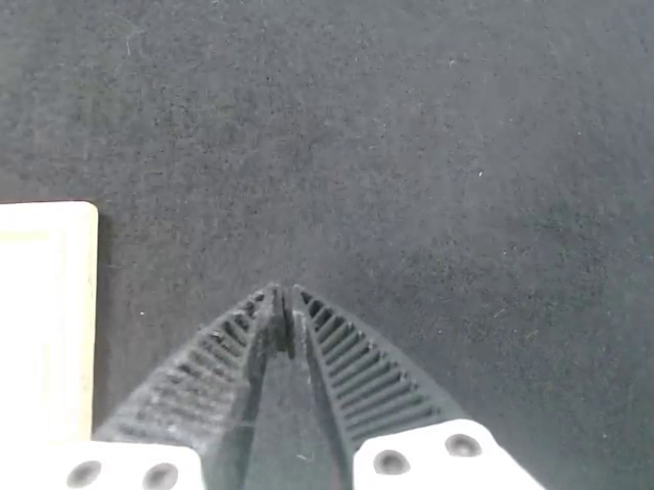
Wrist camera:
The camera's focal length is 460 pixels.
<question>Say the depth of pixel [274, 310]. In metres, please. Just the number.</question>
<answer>0.120</answer>
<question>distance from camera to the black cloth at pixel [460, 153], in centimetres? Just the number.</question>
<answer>17.7</answer>
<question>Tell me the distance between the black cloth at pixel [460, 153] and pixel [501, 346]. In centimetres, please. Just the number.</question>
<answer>7.2</answer>
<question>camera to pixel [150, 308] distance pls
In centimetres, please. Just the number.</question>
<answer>16.1</answer>
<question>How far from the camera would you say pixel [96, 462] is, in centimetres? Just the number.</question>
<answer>7.3</answer>
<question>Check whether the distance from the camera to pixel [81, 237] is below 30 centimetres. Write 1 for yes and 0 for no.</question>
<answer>1</answer>
